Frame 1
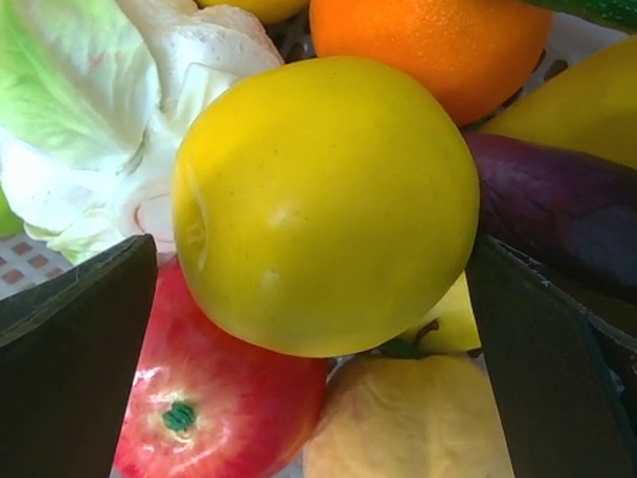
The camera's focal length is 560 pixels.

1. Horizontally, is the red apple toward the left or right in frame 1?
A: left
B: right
A
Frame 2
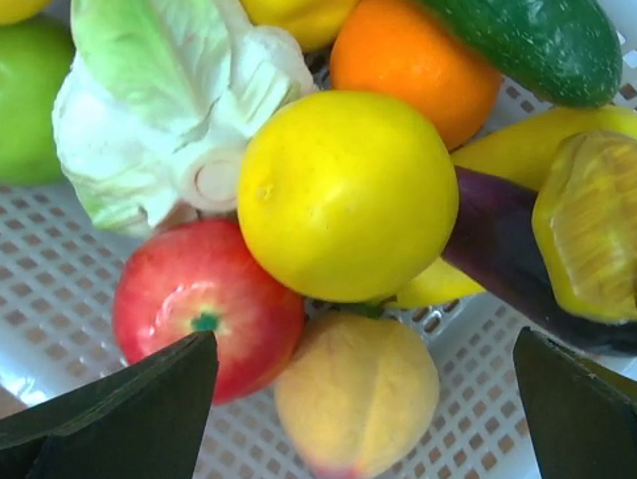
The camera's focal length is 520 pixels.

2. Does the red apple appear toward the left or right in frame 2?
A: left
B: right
A
